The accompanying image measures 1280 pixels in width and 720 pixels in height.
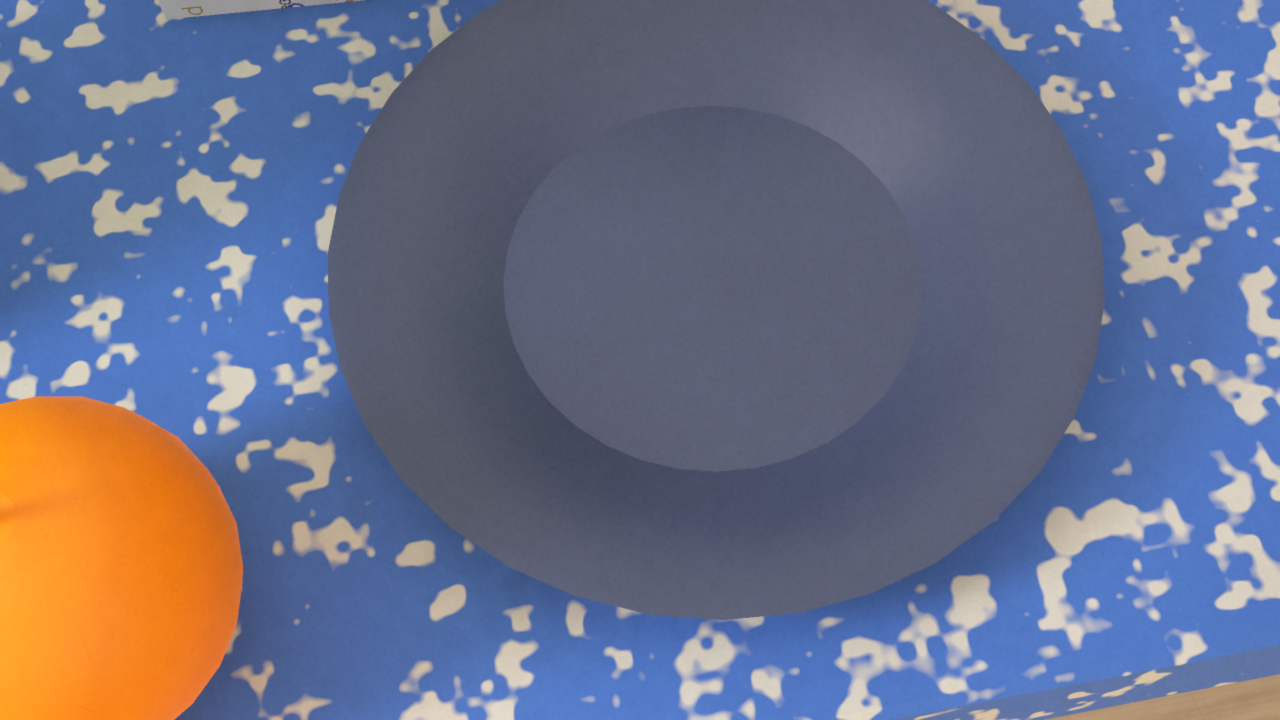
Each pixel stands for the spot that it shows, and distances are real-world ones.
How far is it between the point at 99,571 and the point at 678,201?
14.1 centimetres

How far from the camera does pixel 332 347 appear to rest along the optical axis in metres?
0.32

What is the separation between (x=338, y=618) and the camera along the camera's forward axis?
0.30 meters

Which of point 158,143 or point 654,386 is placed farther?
point 158,143

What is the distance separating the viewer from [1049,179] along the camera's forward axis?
320 mm

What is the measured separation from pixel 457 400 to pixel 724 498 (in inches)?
2.12

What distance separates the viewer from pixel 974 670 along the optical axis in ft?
0.96

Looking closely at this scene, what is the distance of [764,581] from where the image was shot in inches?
11.17

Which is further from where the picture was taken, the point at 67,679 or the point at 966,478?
the point at 966,478

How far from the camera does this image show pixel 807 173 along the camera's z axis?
1.099ft

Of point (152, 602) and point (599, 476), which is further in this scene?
point (599, 476)

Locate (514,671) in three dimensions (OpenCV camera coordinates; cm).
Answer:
(-2.3, 5.7, 29.3)

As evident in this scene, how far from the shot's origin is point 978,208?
0.32 m

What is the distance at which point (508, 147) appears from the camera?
1.095ft

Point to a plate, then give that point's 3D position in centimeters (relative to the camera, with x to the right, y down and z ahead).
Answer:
(716, 294), at (1.5, -1.3, 32.3)

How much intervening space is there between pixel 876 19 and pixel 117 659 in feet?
0.65

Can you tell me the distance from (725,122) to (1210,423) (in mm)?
116

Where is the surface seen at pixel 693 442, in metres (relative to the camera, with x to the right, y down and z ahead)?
(0.010, 0.016, 0.308)
